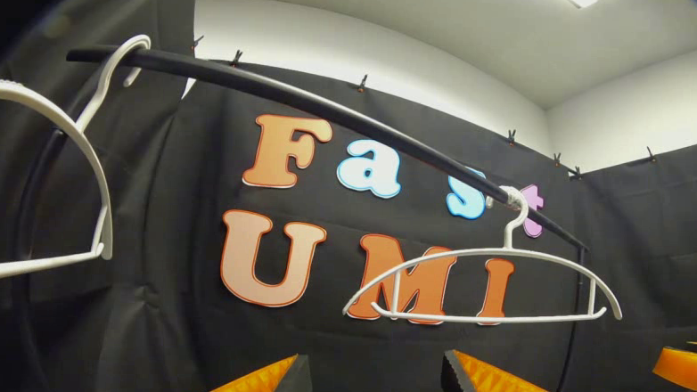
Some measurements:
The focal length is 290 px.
Seen from the camera, of pixel (225, 58) and pixel (278, 284) the further one is pixel (225, 58).
Pixel (310, 126) sits 1003mm from the camera.
Pixel (137, 291) appears at a camera distance of 686mm.
Relative to the camera, pixel (266, 228) sits at a depth of 849mm.
